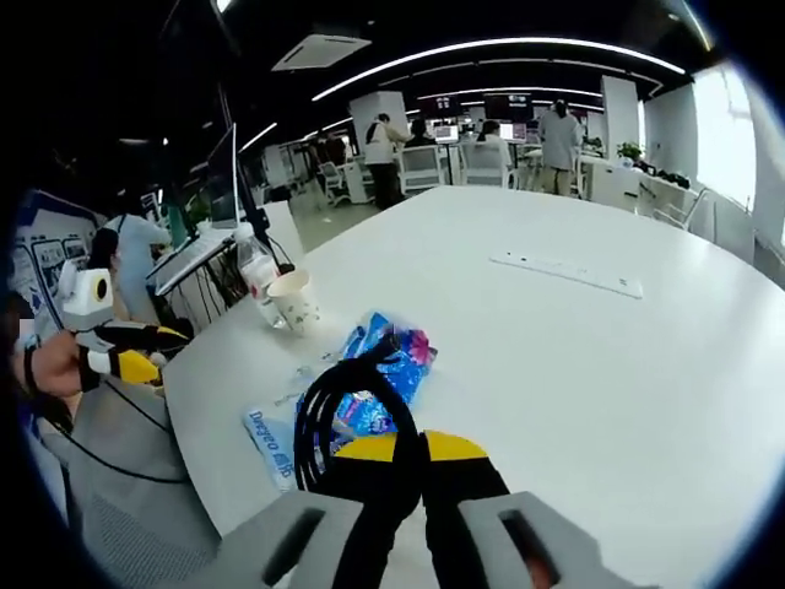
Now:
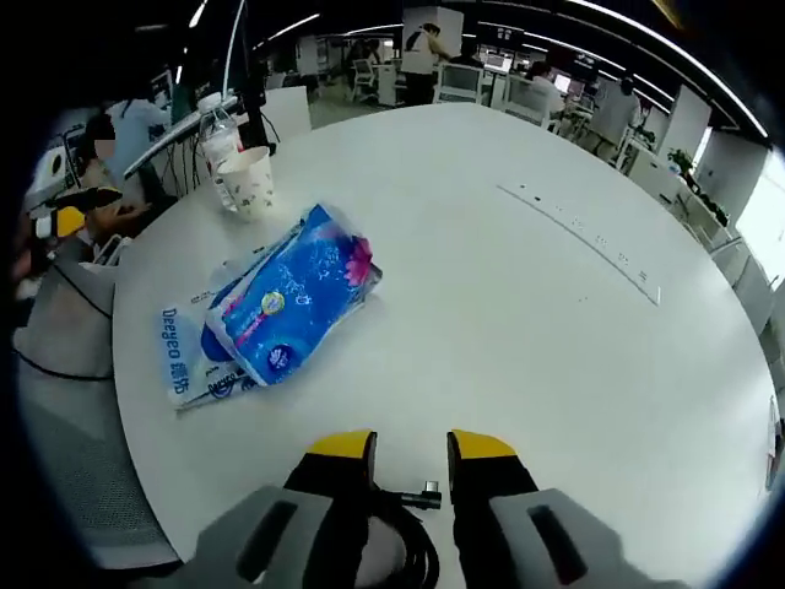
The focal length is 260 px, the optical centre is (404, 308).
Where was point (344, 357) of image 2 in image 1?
[428, 417]
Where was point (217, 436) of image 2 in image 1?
hidden
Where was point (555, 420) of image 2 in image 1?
[590, 409]
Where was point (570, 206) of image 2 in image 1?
[551, 254]
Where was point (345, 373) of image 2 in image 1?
[433, 428]
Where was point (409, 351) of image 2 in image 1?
[473, 399]
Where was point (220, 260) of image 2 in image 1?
[290, 369]
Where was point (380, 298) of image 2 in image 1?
[441, 372]
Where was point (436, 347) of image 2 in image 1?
[490, 391]
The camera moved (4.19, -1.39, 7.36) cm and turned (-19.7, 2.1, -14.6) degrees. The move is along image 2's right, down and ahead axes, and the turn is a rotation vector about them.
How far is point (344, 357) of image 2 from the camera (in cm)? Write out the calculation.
Match in image 1: (428, 417)
Lens distortion: too large to triangulate
Estimated depth ≈ 18.6 cm
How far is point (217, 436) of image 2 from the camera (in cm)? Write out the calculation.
Match in image 1: hidden, so can't triangulate
Estimated depth ≈ 14.2 cm
